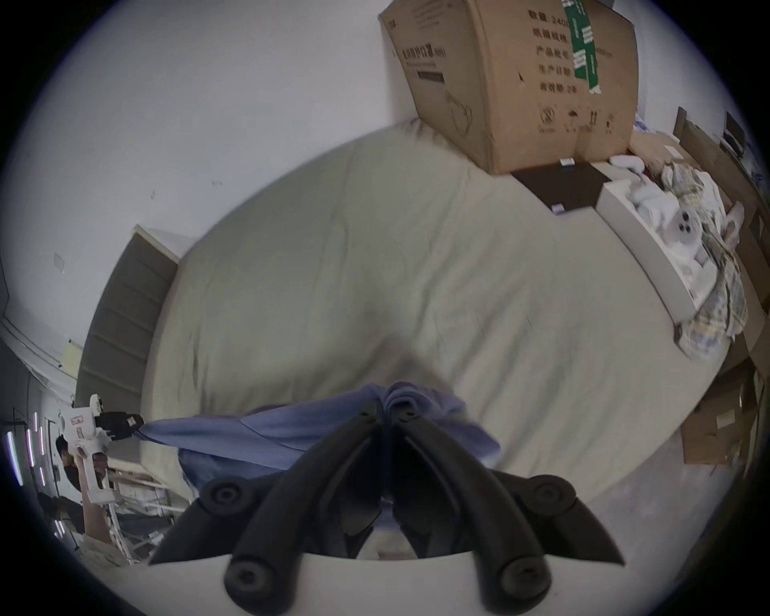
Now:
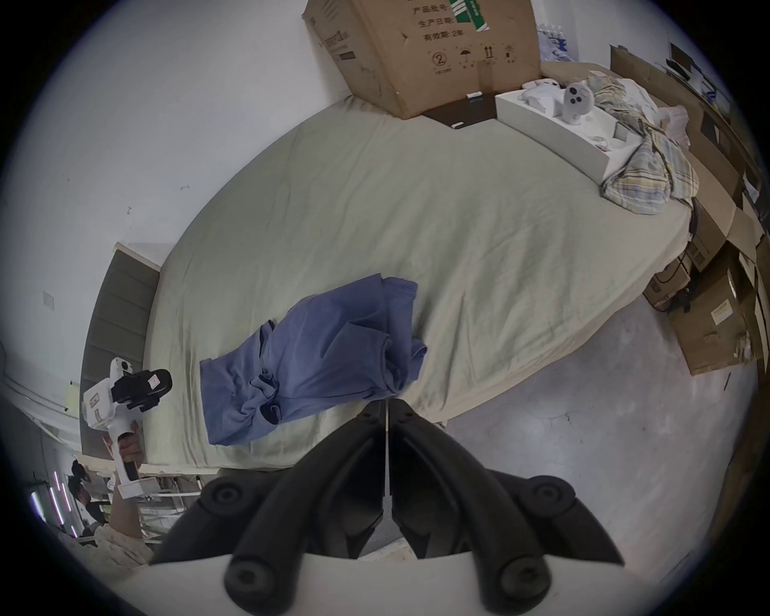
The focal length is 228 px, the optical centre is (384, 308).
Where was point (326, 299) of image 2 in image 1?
hidden
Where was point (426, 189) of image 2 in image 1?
[525, 294]
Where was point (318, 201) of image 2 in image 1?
[391, 264]
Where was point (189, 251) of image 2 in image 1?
[217, 257]
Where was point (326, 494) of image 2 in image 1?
on the gripper
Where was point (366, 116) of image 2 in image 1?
[443, 156]
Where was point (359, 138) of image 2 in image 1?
[439, 186]
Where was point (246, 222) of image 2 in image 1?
[290, 254]
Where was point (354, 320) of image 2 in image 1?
hidden
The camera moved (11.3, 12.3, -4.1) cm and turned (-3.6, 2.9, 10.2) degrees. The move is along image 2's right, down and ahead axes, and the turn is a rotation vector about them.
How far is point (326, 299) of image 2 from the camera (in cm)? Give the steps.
In image 1: hidden, so can't triangulate
Estimated depth: about 26.3 cm
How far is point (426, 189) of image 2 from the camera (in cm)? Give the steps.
In image 1: (525, 294)
Lens distortion: too large to triangulate
Estimated depth: about 33.9 cm
